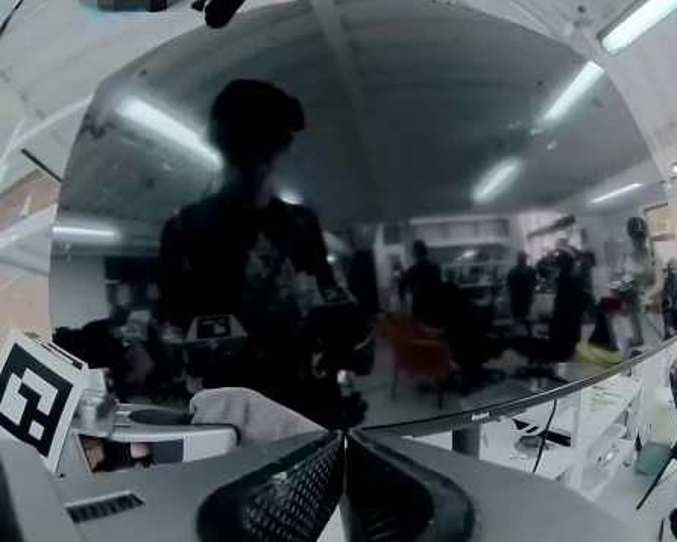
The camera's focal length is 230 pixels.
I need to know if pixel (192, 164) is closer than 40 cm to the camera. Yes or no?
yes
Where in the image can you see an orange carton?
orange carton not visible
